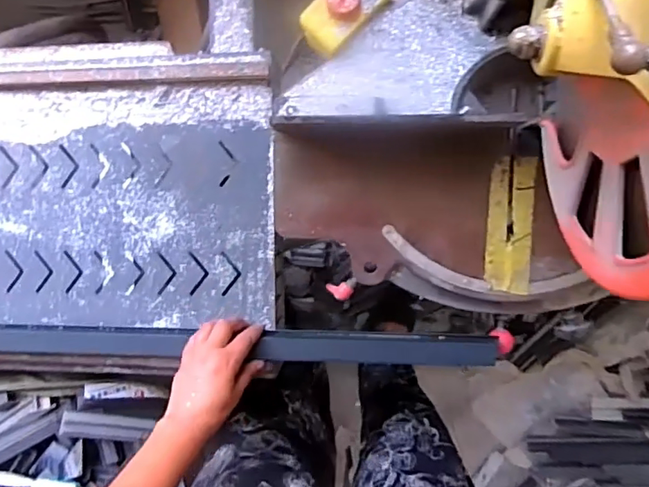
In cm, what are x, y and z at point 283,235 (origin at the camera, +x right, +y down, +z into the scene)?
(-5.3, -1.2, 66.6)

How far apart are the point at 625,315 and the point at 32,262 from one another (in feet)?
4.14

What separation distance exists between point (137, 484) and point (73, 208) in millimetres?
375

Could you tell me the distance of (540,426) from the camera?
4.518 feet

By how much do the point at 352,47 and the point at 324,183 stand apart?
0.543ft

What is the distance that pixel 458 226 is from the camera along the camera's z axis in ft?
2.13

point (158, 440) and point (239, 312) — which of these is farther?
point (239, 312)

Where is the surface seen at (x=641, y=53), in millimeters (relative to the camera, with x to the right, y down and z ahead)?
(144, -87, 247)

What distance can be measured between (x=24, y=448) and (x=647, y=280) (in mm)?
869

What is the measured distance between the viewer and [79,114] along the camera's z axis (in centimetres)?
67.4

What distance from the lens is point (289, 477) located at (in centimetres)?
65.9

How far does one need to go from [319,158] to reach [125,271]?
0.30 m

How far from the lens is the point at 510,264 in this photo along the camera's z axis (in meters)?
0.65

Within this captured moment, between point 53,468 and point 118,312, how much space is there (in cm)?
29.6

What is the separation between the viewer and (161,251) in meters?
0.68

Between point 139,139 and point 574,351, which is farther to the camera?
point 574,351

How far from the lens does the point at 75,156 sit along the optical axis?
682 millimetres

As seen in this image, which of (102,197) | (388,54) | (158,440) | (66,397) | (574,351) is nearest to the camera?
(158,440)

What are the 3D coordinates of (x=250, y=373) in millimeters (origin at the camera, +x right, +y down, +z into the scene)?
(-90, 153, 636)

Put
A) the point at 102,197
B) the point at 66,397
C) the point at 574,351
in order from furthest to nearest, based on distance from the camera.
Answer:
the point at 574,351 > the point at 66,397 > the point at 102,197

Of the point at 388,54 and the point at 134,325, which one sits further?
the point at 134,325

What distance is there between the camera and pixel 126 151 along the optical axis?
67.5 centimetres

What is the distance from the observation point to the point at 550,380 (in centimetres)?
136.3
